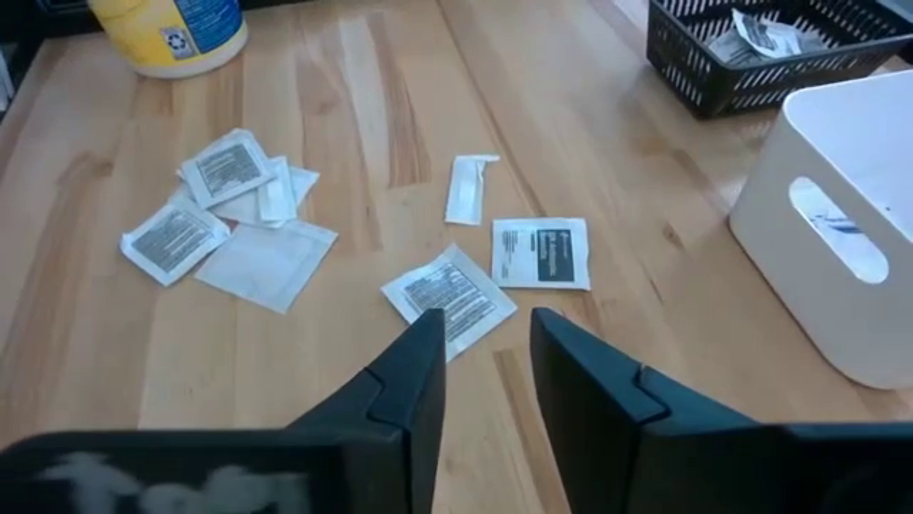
The width across the white printed packet at (x=539, y=244) works out to six centimetres.
Seen from the camera, the white printed packet at (x=539, y=244) lies at a depth of twenty-eight centimetres.
